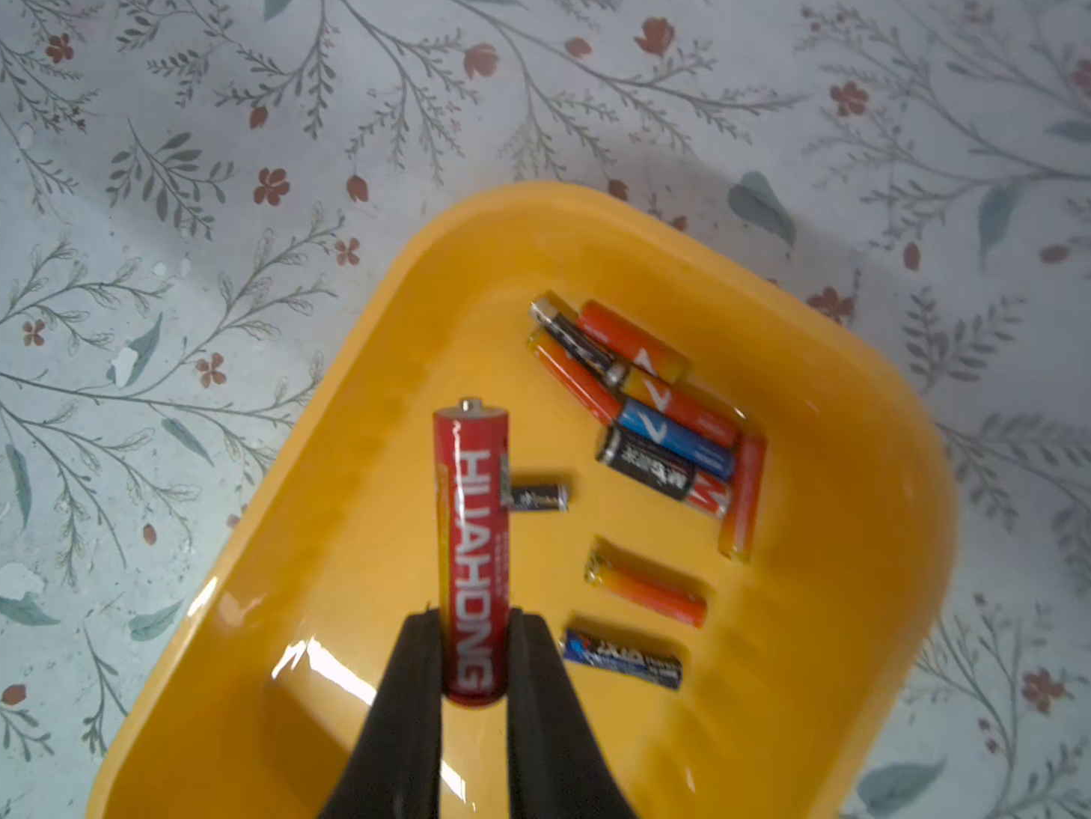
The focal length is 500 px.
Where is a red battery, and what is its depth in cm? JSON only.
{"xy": [471, 543], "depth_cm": 8.2}
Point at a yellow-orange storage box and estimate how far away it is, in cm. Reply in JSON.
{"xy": [888, 418], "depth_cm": 13.5}
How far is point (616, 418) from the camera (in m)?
0.19
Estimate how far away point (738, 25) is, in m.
0.21
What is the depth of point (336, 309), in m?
0.22
